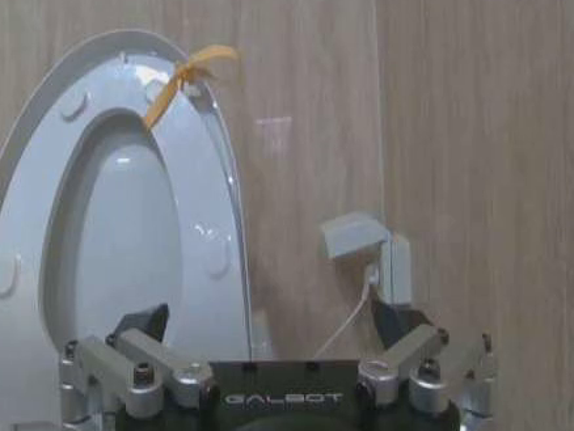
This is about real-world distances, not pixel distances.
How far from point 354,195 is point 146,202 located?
19.95 inches

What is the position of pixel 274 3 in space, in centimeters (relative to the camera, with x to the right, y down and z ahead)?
(-2.9, -35.9, 93.8)

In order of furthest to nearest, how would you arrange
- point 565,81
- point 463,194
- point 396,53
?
point 396,53 > point 463,194 > point 565,81

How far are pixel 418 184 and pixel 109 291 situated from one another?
1.789 feet

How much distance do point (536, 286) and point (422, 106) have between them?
0.335m

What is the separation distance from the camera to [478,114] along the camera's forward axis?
0.570 metres

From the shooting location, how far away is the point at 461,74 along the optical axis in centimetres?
60.4

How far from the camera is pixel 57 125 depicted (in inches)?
24.73

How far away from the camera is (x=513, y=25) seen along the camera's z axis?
490mm

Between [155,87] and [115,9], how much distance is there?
0.368 metres

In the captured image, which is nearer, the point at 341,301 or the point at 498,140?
the point at 498,140

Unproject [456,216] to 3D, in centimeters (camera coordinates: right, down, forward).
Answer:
(24.9, 0.0, 64.9)

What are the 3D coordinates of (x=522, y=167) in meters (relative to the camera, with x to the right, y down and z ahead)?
(0.260, -0.042, 0.490)

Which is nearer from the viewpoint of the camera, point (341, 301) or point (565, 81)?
point (565, 81)

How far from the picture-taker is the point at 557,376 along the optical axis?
0.455 m

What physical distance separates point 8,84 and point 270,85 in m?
0.589

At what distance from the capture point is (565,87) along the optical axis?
16.53 inches

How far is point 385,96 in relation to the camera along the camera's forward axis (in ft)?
3.067

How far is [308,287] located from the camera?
3.255 feet

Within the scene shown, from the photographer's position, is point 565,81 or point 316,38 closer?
point 565,81

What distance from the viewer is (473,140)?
585 millimetres

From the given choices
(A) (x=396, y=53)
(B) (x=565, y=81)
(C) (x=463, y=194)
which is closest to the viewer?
(B) (x=565, y=81)

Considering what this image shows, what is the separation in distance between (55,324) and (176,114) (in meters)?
0.290
